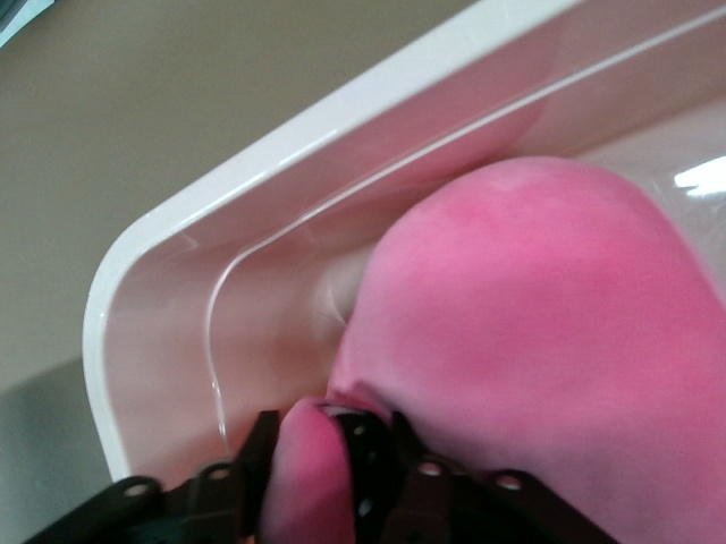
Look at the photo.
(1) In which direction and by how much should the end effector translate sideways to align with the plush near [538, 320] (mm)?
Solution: It's 71 mm right.
